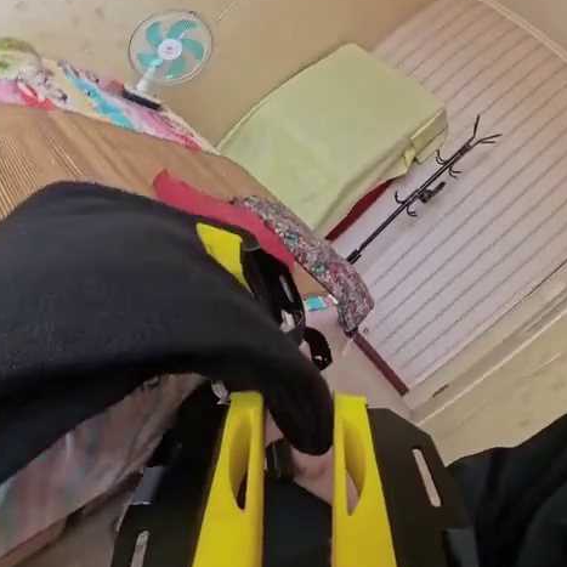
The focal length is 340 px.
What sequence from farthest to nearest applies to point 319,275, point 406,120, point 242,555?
1. point 406,120
2. point 319,275
3. point 242,555

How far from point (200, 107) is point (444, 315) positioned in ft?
6.76

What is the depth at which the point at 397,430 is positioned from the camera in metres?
0.09

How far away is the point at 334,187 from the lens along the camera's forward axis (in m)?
2.15

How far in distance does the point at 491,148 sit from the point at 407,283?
1.16 m

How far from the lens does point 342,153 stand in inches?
83.83

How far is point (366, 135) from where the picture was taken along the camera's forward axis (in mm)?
2086

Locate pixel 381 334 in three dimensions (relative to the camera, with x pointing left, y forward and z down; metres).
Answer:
(-0.724, 2.465, 0.355)

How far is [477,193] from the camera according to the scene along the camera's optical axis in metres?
2.15

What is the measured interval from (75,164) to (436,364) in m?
2.39

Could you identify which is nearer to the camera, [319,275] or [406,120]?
[319,275]

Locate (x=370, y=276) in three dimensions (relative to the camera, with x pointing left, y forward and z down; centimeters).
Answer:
(-62.0, 246.2, -6.8)

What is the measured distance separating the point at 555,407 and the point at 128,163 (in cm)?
129.8

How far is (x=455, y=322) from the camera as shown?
7.298 feet

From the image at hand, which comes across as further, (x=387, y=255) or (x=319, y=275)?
(x=387, y=255)

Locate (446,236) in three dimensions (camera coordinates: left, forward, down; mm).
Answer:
(-1088, 2244, -377)

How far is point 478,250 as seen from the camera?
2154 millimetres

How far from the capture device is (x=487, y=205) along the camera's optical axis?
2.13 m

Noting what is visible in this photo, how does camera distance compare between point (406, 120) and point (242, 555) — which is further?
point (406, 120)

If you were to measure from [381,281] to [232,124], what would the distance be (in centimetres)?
148.5

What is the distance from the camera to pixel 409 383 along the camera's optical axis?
7.829 feet

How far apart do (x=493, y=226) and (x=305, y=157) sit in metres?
1.30

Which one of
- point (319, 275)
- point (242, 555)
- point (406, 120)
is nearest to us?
point (242, 555)
